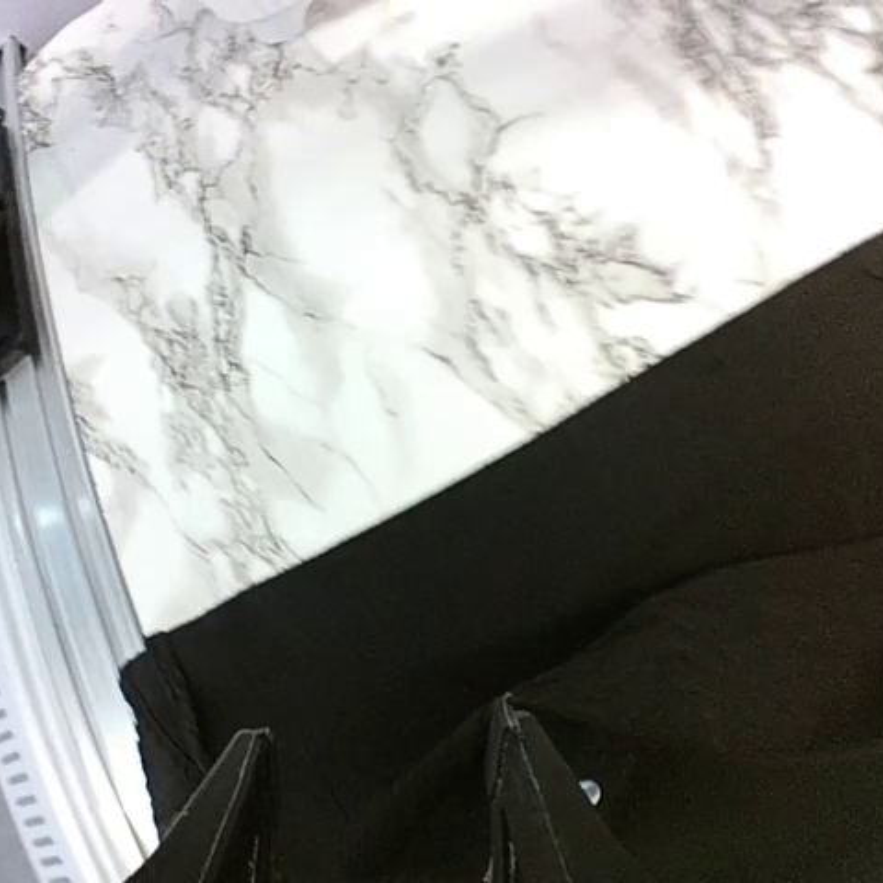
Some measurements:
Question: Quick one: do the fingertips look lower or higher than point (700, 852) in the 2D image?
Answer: higher

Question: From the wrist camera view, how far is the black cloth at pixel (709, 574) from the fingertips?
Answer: about 4.6 inches

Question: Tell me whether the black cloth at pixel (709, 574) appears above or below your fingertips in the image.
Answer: above

